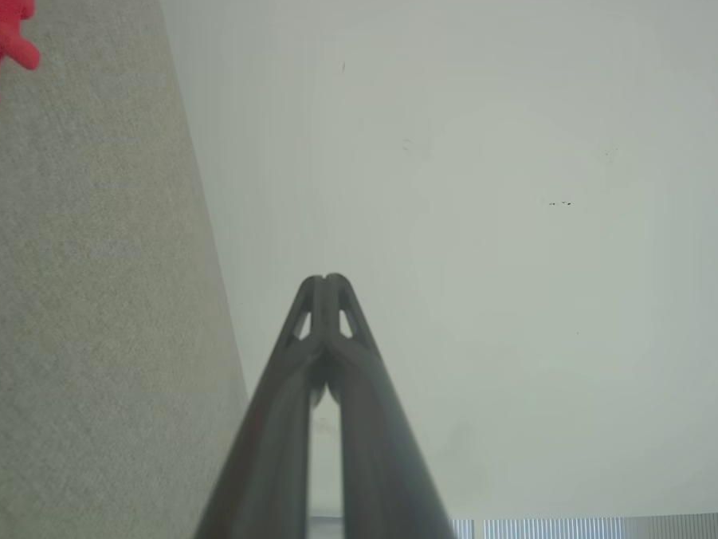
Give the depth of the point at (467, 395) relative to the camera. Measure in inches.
Roughly 35.2 inches

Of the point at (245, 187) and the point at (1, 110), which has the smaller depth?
The point at (1, 110)

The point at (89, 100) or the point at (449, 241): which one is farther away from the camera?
The point at (449, 241)

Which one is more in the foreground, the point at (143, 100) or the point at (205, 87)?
The point at (143, 100)

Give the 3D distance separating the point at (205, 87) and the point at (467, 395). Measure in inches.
Roughly 31.2 inches

